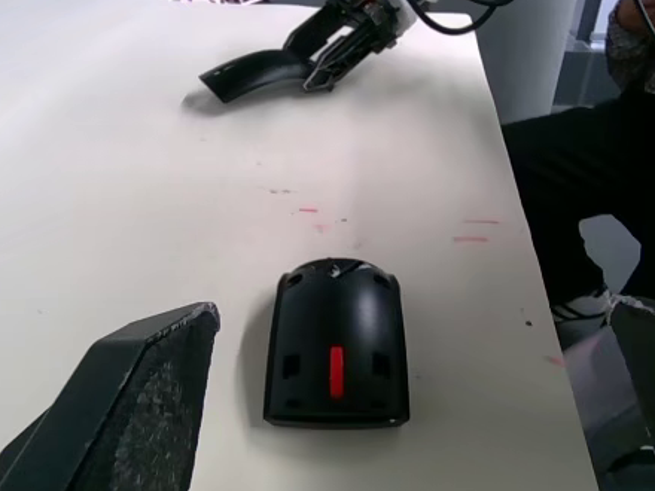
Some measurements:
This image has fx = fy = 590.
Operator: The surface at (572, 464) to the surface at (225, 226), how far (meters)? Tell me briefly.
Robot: Somewhere around 0.223 m.
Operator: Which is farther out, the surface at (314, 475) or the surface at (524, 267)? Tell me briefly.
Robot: The more distant is the surface at (524, 267).
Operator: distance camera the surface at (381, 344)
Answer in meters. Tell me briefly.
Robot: The camera is 0.235 m from the surface at (381, 344).
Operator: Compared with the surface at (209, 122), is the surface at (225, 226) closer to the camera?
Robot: Yes
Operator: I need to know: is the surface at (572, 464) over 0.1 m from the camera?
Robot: Yes
